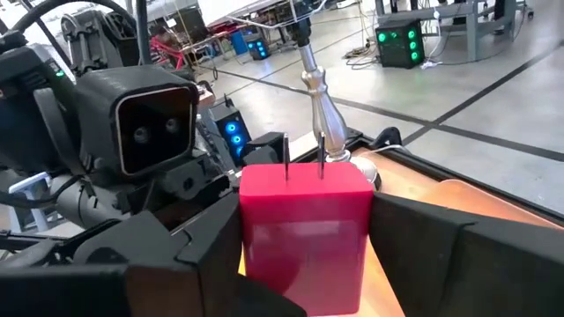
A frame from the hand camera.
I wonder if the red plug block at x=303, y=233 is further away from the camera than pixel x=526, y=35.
Nope.
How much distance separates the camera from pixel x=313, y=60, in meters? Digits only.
0.452
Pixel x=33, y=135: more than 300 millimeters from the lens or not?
Nope.
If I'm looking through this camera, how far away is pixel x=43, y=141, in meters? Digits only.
0.165
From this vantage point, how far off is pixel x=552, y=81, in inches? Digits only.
83.5
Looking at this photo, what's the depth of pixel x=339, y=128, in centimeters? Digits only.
49.5
